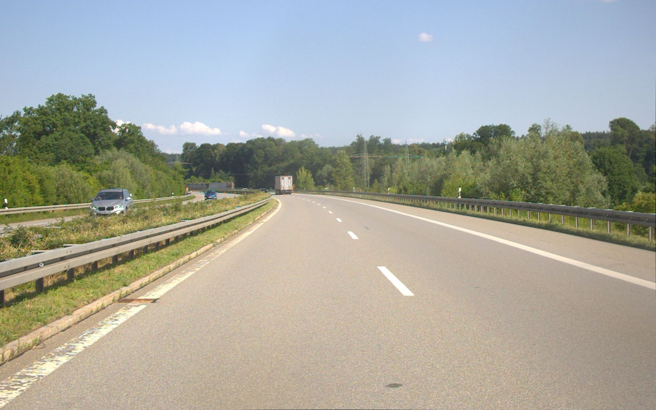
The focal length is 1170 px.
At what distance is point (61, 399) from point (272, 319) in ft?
17.3

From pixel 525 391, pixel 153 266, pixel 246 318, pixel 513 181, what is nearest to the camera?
pixel 525 391

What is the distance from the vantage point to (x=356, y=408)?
8.14 m

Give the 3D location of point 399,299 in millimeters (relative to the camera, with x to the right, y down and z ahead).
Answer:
(993, 1328, 15855)

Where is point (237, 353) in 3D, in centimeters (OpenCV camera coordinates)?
(-81, 140, 1081)

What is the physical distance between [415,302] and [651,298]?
3151 millimetres

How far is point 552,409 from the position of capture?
814 centimetres

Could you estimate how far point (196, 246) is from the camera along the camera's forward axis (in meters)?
28.6

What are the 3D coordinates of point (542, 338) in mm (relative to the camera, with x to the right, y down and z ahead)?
(2189, 1376, 11816)

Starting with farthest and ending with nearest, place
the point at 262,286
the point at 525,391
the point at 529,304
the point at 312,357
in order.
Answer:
the point at 262,286, the point at 529,304, the point at 312,357, the point at 525,391

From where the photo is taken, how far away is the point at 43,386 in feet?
29.8

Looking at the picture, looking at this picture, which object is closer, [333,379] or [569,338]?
[333,379]

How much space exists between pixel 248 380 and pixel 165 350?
2.00m

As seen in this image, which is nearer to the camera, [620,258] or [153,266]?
[153,266]

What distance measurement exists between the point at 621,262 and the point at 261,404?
15.0 meters

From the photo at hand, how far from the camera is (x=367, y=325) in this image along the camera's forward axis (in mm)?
13023

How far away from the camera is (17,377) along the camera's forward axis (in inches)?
378

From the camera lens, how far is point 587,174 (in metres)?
74.8

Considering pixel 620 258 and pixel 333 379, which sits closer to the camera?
pixel 333 379

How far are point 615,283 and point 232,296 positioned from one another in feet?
19.2

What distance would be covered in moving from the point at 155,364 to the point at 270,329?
2.62 m

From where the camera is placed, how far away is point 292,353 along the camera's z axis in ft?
35.6

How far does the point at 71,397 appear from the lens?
8.64 meters
